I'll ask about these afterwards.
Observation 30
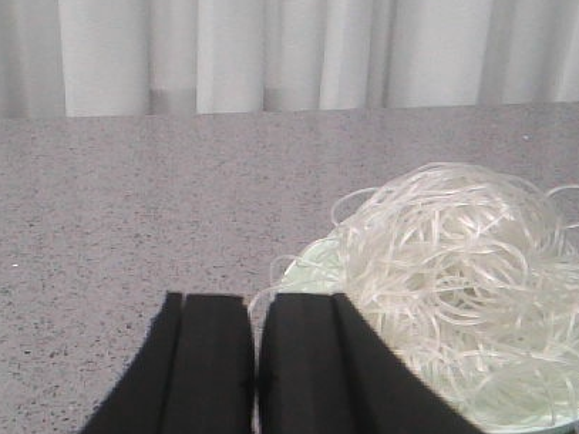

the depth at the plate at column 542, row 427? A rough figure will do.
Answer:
0.32m
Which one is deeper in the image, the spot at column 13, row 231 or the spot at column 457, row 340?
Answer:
the spot at column 13, row 231
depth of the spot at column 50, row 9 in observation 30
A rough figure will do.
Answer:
0.67m
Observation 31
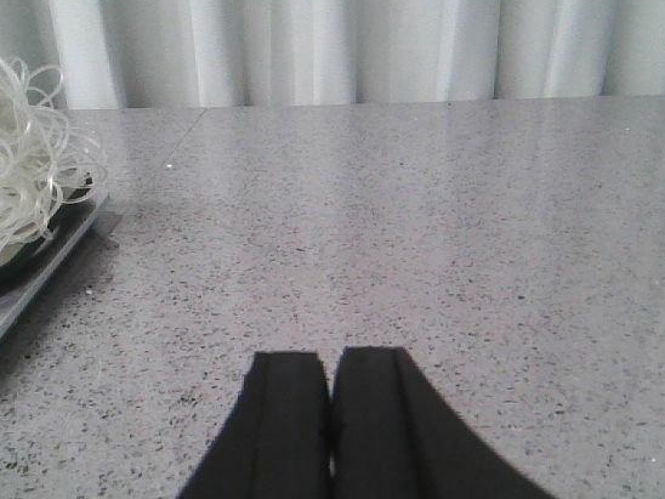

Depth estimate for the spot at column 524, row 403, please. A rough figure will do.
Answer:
0.24m
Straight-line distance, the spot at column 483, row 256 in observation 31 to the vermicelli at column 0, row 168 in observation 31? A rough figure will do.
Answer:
0.26m
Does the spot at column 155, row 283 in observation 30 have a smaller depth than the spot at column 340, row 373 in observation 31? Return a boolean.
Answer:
false
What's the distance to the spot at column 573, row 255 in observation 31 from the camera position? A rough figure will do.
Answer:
0.35m
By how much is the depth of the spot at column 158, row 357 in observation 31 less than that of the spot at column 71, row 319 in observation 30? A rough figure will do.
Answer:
0.14m
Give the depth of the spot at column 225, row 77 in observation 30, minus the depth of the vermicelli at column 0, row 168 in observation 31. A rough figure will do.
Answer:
0.42m
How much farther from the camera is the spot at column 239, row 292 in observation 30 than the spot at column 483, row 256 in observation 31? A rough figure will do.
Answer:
0.09m
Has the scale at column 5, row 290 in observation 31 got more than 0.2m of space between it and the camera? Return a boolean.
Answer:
true
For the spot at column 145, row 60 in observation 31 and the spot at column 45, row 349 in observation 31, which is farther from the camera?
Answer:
the spot at column 145, row 60 in observation 31
